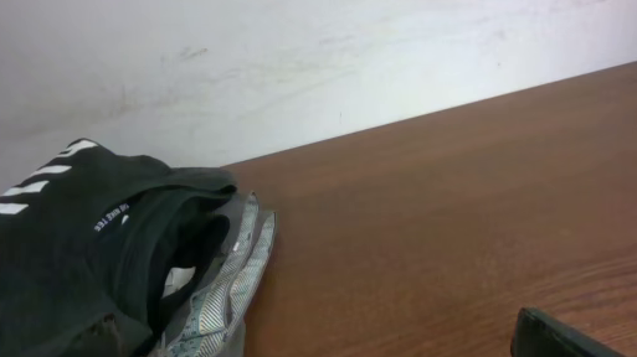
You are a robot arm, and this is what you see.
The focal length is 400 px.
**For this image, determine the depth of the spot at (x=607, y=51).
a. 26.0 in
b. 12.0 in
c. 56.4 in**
a

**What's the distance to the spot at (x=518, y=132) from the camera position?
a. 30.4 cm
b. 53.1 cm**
b

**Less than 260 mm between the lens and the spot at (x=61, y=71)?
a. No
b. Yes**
a

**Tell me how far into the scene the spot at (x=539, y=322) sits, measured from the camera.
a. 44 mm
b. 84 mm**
b

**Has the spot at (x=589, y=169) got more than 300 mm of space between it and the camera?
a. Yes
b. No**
a

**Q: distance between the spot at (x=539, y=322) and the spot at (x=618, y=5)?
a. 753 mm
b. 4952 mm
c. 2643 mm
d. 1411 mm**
a

